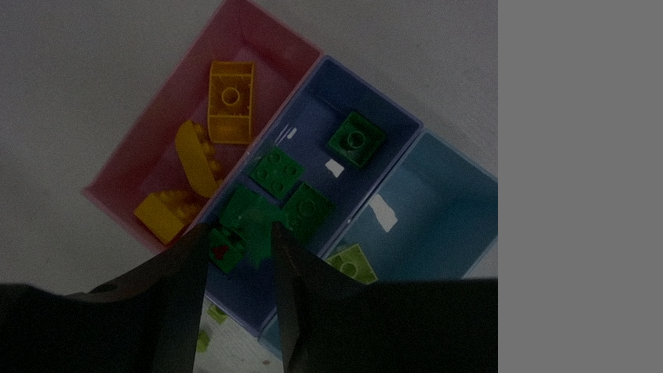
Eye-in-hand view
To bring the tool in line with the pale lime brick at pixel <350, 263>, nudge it right.
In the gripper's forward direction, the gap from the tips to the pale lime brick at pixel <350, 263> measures 2.5 cm.
